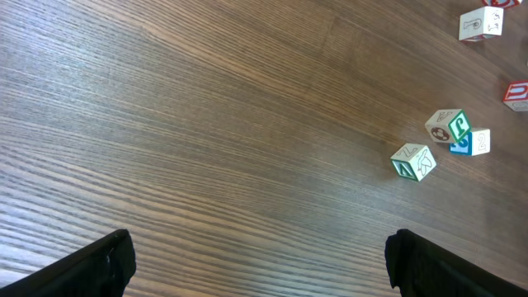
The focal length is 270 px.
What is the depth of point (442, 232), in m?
0.356
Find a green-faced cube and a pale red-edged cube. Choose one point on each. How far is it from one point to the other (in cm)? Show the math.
Green-faced cube: pixel (448, 126), depth ≈ 30.2 cm
Pale red-edged cube: pixel (516, 96), depth ≈ 35.6 cm
Gap in the image plane ≈ 13.7 cm
Depth gap = 35.6 - 30.2 = 5.4 cm
Distance = √(gap in the image plane² + depth gap²) = √(13.7² + 5.4²) = 14.7 cm
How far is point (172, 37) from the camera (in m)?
0.234
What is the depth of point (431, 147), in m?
0.335
